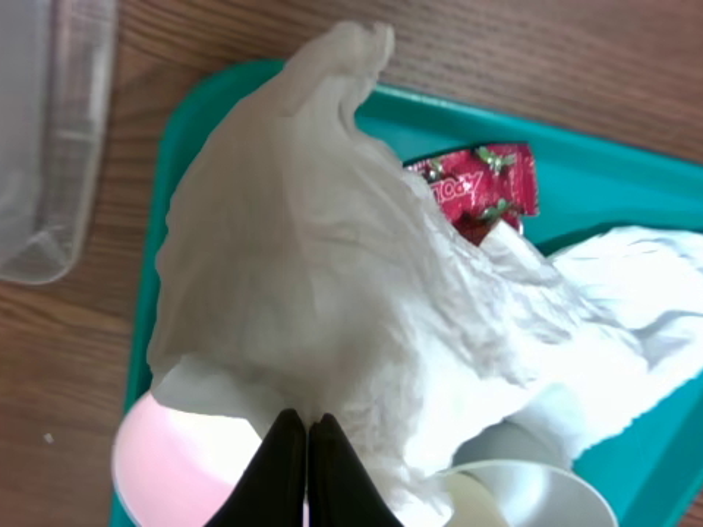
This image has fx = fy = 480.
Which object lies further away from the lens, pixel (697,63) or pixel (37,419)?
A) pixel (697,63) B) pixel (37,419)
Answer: B) pixel (37,419)
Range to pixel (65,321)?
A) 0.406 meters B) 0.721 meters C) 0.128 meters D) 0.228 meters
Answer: D) 0.228 meters
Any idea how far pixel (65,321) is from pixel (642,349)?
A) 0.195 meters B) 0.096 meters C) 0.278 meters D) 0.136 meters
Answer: C) 0.278 meters
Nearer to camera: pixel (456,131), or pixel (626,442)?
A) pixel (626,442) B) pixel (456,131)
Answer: B) pixel (456,131)
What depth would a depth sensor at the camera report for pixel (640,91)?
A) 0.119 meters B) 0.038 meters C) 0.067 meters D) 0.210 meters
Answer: D) 0.210 meters
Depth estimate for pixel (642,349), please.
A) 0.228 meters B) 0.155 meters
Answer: A) 0.228 meters
